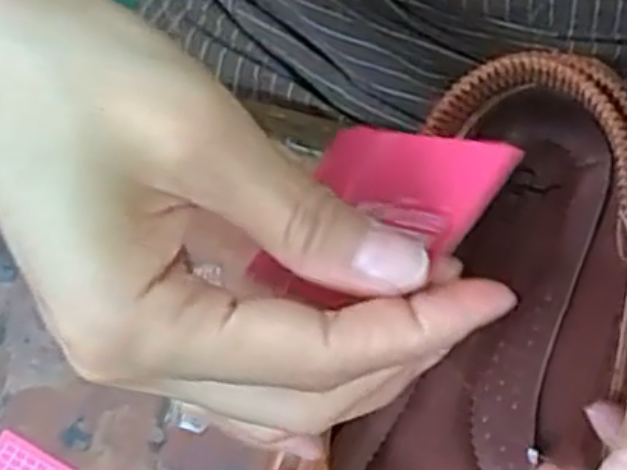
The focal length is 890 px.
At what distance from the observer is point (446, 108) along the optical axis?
0.282 m

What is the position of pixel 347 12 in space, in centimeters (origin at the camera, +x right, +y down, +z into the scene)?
(1.7, -10.1, 40.9)

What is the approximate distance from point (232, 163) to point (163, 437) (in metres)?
0.212

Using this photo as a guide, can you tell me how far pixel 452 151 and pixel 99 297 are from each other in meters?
0.097

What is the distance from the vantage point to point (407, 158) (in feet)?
0.787

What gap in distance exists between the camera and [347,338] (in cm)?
18.3

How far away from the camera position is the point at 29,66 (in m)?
0.184

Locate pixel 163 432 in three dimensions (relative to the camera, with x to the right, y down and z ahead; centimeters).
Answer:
(-5.9, 7.9, 36.6)

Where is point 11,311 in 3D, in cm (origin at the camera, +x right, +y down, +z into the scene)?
(-12.3, 3.2, 38.7)

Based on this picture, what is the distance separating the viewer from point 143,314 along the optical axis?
0.571 feet

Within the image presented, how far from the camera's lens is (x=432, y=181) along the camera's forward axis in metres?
0.226

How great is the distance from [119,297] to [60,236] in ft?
0.053

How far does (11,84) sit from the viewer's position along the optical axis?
18.5 cm

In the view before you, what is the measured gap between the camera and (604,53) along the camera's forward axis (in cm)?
36.6

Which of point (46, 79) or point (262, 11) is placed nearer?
point (46, 79)

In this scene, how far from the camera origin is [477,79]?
0.922 feet

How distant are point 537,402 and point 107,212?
6.22 inches

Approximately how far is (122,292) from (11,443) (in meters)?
0.227

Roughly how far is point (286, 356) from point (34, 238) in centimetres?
5.3
